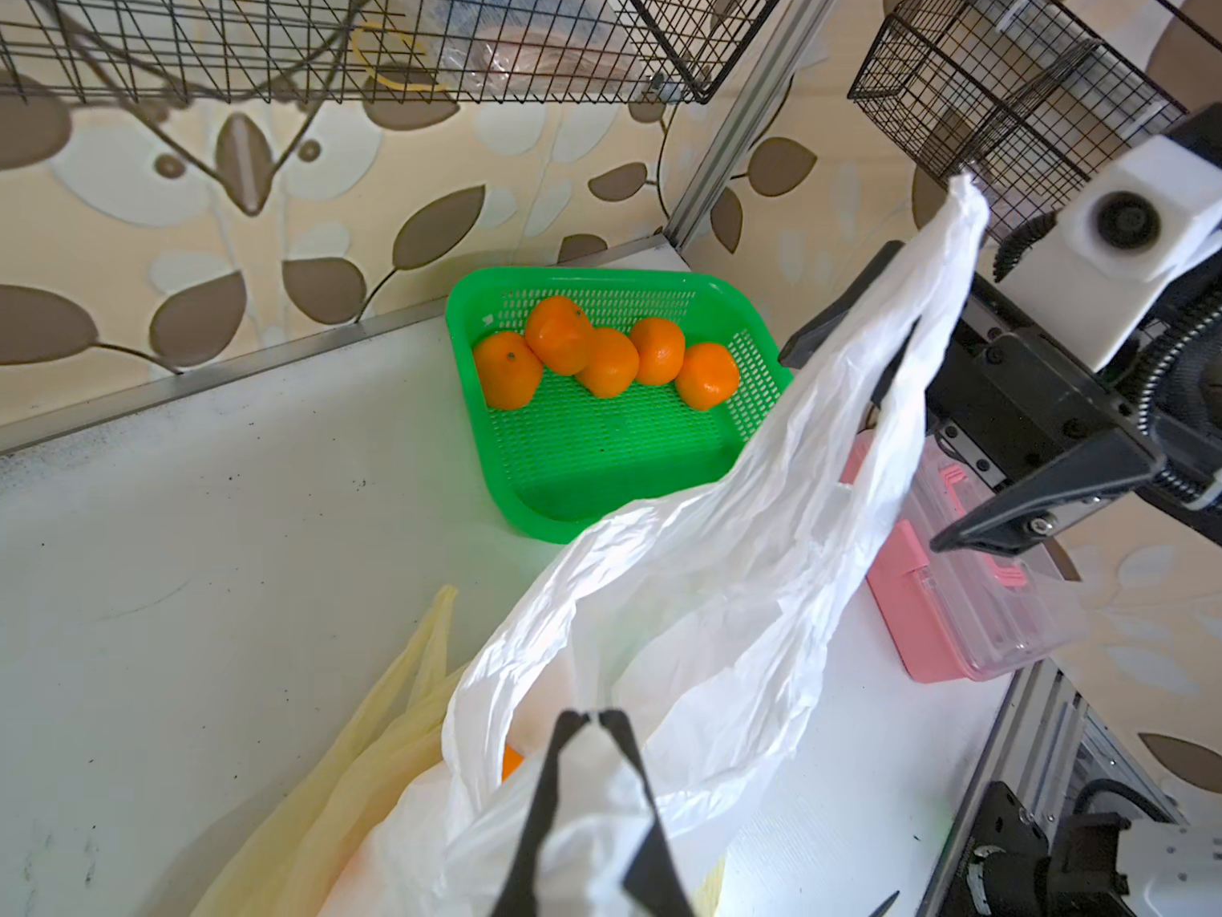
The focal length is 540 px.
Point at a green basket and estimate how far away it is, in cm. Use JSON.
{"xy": [583, 453], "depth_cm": 57.1}
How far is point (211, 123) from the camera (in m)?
0.343
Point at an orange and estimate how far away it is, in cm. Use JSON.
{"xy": [657, 340], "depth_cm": 60.2}
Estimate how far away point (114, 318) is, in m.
0.400
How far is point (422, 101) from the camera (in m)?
0.425
